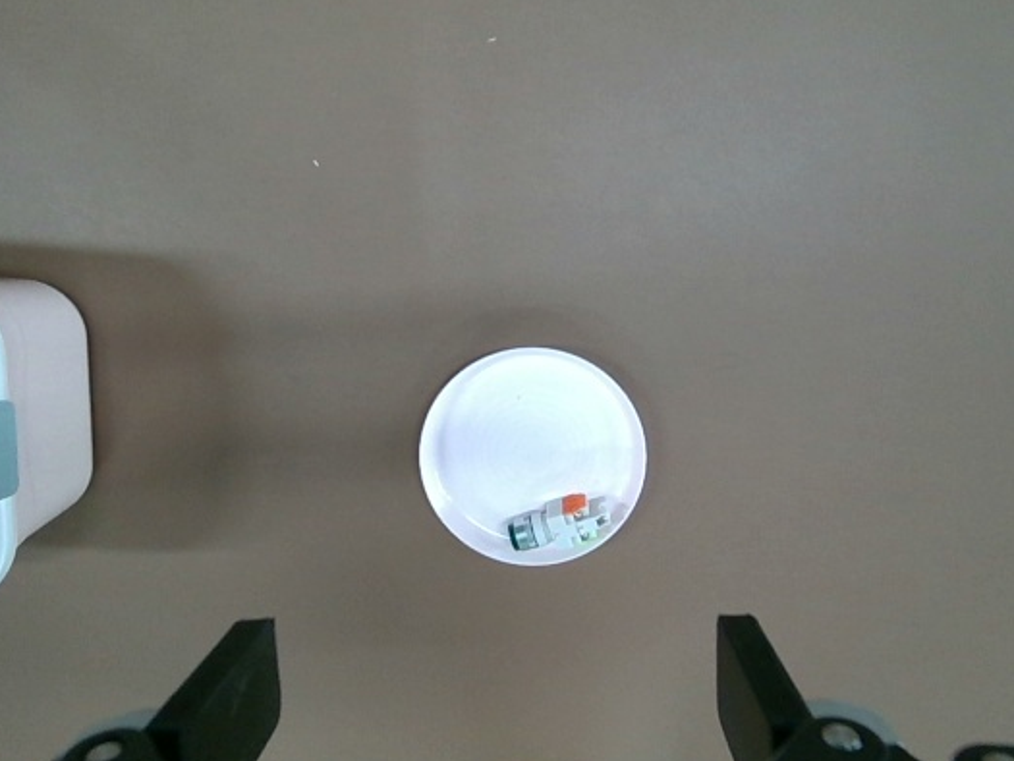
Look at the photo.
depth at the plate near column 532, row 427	0.618 m
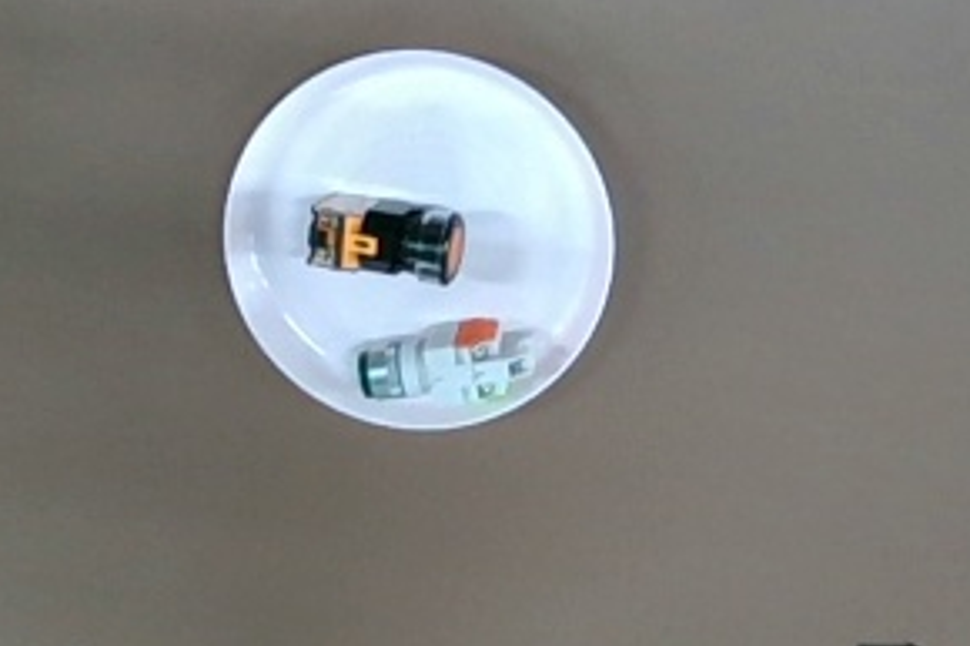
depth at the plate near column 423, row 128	0.612 m
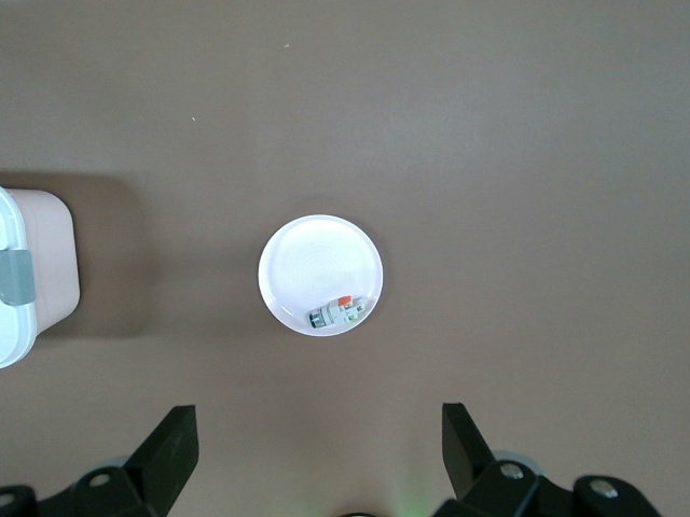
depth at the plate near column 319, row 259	0.628 m
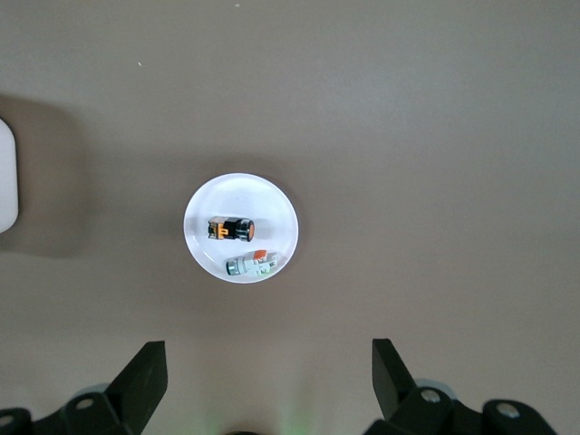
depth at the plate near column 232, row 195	0.563 m
